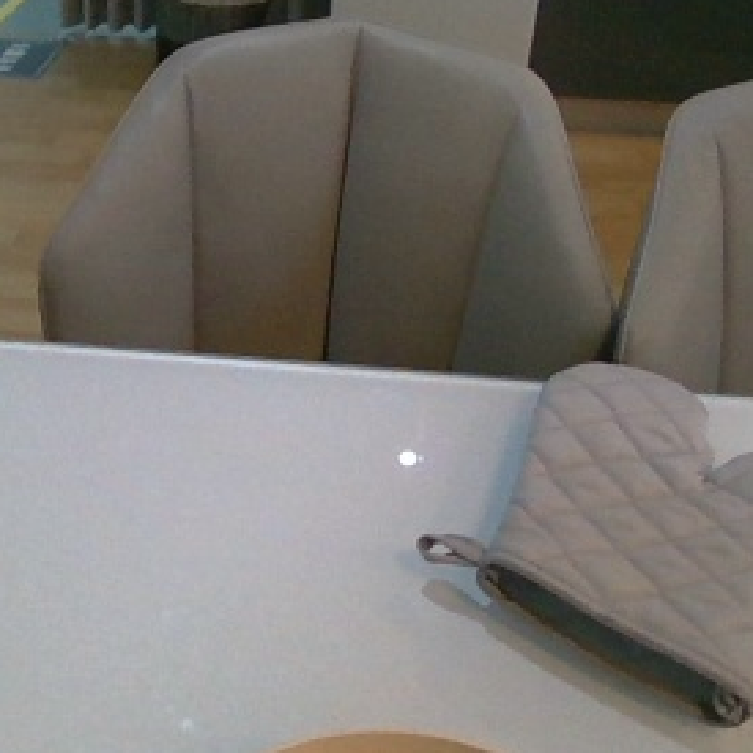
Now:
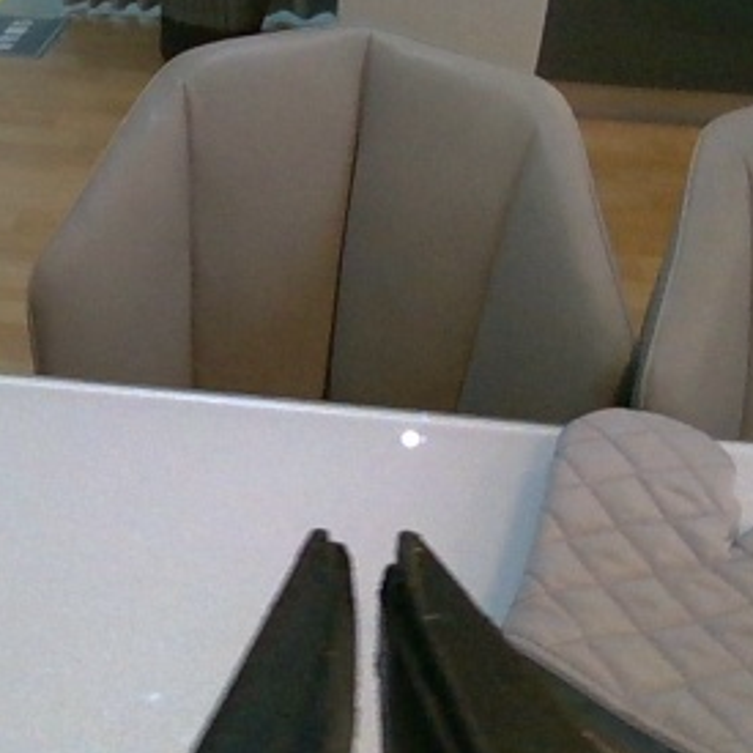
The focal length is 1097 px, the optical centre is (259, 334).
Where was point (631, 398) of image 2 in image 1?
[611, 357]
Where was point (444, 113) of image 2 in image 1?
[432, 97]
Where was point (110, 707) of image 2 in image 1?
[126, 625]
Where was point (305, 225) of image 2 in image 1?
[301, 205]
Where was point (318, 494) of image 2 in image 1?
[318, 442]
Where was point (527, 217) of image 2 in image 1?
[511, 193]
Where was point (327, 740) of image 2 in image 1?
on the gripper
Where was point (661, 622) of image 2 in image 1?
[637, 542]
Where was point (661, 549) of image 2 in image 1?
[638, 481]
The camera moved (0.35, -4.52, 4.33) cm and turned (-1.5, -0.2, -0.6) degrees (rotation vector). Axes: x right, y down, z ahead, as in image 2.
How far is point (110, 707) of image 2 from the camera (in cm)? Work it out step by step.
Match in image 1: (126, 625)
Lens distortion: small
With the camera's turn undone = (126, 625) rotated by (1.5, 0.2, 0.6) degrees = (128, 593)
Parallax in y = 593 - 707 = -114 px
Pixels from centre = 593 - 334 = 259 px
Depth = (focal length * move down - pixels from centre * move ahead) / parallax = (1097 * (-4.52) - 259 * 4.33) / (-114) = (-4958.44 - 1121.47) / (-114) = -6079.91 / (-114) = 53.3 cm
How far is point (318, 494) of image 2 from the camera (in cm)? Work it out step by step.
Match in image 1: (318, 442)
Lens distortion: small
With the camera's turn undone = (318, 442) rotated by (1.5, 0.2, 0.6) degrees = (321, 414)
Parallax in y = 414 - 494 = -80 px
Pixels from centre = 414 - 334 = 80 px
Depth = (focal length * move down - pixels from centre * move ahead) / parallax = (1097 * (-4.52) - 80 * 4.33) / (-80) = (-4958.44 - 346.4) / (-80) = -5304.84 / (-80) = 66.3 cm
